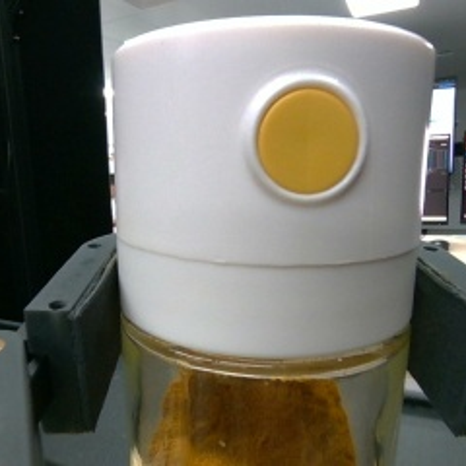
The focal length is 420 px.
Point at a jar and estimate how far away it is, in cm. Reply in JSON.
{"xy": [272, 195], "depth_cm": 6.4}
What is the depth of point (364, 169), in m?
0.065
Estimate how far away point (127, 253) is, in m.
0.078
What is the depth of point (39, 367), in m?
0.070
